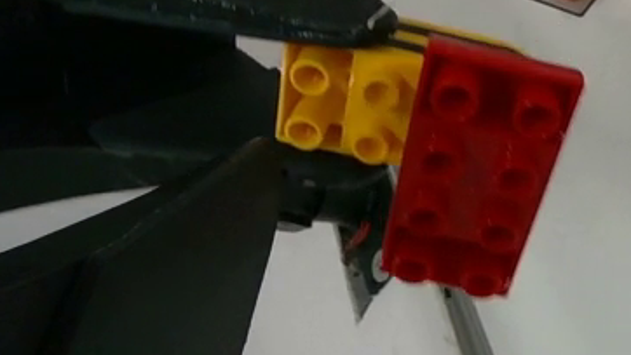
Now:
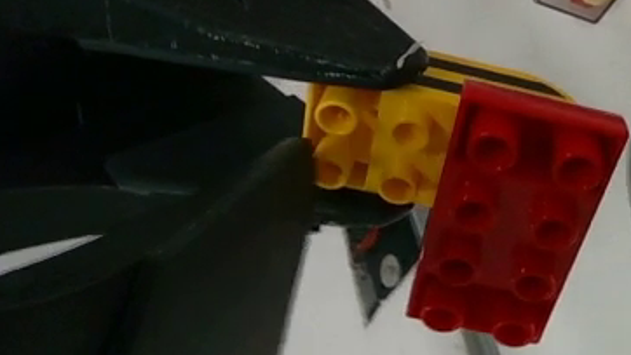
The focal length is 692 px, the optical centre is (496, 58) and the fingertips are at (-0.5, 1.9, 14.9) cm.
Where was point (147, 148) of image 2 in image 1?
[131, 118]
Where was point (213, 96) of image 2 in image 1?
[196, 70]
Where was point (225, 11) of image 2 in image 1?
out of view
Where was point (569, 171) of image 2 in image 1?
[529, 120]
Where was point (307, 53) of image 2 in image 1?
[281, 14]
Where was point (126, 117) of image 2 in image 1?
[111, 90]
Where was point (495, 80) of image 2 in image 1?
[462, 40]
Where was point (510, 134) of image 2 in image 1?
[472, 84]
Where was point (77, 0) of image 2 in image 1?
out of view
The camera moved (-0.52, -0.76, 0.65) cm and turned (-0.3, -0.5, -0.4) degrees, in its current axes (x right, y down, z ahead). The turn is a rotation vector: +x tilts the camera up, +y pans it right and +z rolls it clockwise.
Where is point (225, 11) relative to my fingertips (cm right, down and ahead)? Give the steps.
In image 1: out of view, so can't triangulate
Depth ≈ 14.7 cm
Right of the camera = (x - centre x) * depth / focal length = (225 - 496) * 14.7 / 692 = -5.8 cm
Down from the camera = (y - centre y) * depth / focal length = (11 - 58) * 14.7 / 692 = -1.0 cm
From the fingertips = (right, down, depth) - fingertips = (-5.8, -1.0, 14.7) - (-0.5, 1.9, 14.9) = (-5.3, -2.9, -0.2) cm
Is that point where the fingertips would close? no
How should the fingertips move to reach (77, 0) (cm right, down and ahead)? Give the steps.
In image 1: out of view, so can't triangulate
Depth ≈ 14.0 cm
Right of the camera = (x - centre x) * depth / focal length = (77 - 496) * 14.0 / 692 = -8.5 cm
Down from the camera = (y - centre y) * depth / focal length = (0 - 58) * 14.0 / 692 = -1.2 cm
From the fingertips = (right, down, depth) - fingertips = (-8.5, -1.2, 14.0) - (-0.5, 1.9, 14.9) = (-8.0, -3.1, -0.9) cm
Is that point where the fingertips would close? no
